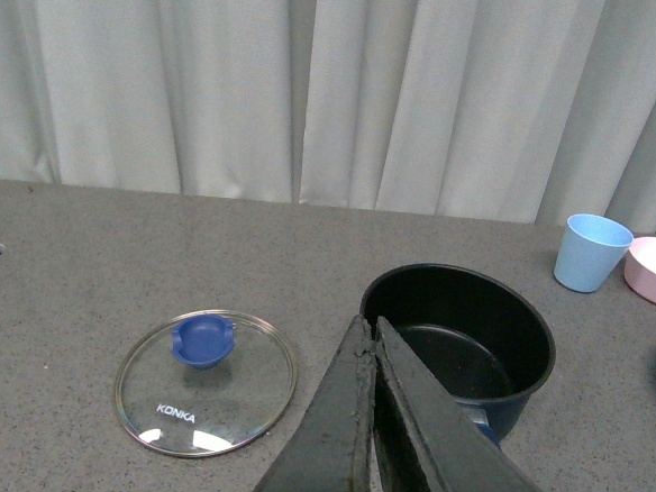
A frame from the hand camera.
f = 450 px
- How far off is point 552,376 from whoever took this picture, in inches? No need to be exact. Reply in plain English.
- Around 18 inches.
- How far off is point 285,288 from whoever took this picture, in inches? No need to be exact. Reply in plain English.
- Around 22 inches.
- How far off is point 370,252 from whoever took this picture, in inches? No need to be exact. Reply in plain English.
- Around 25 inches.
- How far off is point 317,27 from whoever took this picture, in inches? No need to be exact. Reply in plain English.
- Around 22 inches.
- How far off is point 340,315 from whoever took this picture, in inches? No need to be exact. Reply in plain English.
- Around 20 inches.
